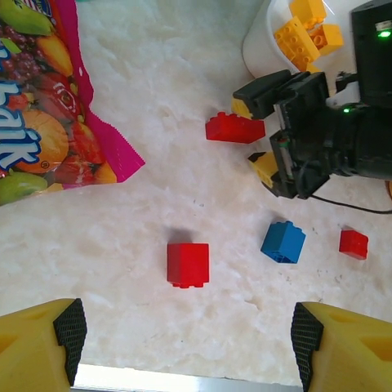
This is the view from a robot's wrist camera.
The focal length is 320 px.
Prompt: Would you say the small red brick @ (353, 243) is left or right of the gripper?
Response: Right, no doubt.

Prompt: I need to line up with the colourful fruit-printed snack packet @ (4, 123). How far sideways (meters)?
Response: I'd say 0.133 m to the left.

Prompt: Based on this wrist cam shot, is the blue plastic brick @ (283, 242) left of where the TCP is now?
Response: No.

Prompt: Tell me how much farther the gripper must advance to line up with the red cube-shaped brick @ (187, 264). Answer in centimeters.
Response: Approx. 18.0 cm.

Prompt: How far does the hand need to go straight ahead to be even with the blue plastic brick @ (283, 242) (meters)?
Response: Approx. 0.241 m.

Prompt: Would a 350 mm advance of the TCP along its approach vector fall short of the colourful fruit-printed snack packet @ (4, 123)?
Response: No.

